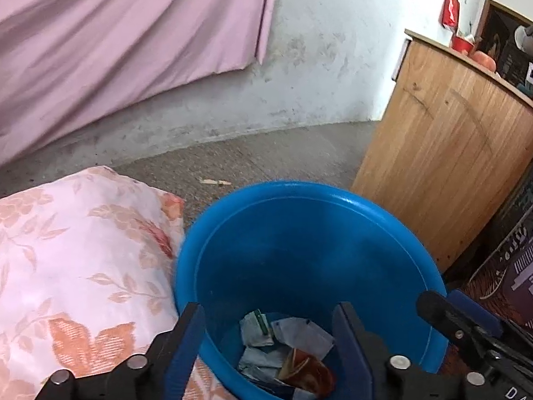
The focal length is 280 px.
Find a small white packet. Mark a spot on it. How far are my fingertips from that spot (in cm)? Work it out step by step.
Where the fingertips would meet: pixel (265, 310), depth ≈ 13.1 cm
Small white packet: pixel (298, 333), depth ≈ 42.2 cm
Forward = object depth - fingertip depth = 42.2 - 13.1 = 29.1 cm
Right of the fingertips ≈ 5.3 cm
Down from the fingertips ≈ 11.6 cm
Total distance = √(forward² + right² + down²) = √(29.1² + 5.3² + 11.6²) = 31.8 cm
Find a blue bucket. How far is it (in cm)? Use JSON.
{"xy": [281, 248], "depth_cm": 37.0}
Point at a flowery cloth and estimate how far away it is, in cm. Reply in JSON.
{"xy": [54, 276], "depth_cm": 15.0}
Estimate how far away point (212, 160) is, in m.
1.154
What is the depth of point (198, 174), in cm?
106.9
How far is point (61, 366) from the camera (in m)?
0.110
